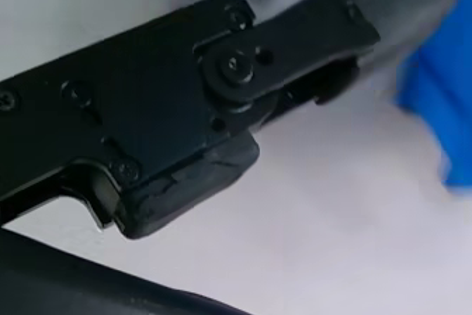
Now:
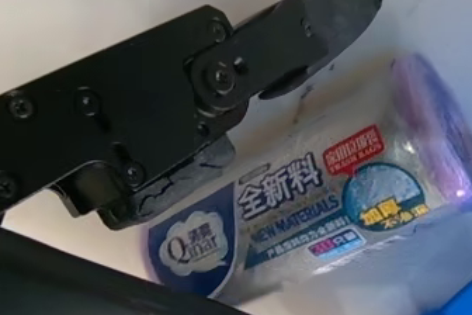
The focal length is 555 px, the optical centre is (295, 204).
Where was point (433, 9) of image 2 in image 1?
out of view
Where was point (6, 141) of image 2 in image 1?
on the gripper
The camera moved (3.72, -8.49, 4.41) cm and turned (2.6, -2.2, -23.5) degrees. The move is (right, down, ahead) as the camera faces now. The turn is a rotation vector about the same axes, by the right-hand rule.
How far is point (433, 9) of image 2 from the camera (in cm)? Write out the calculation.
In image 1: out of view, so can't triangulate
Estimated depth ≈ 16.6 cm
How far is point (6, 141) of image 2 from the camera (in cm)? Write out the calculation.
In image 1: it moves with the camera, so can't triangulate
Estimated depth ≈ 7.3 cm
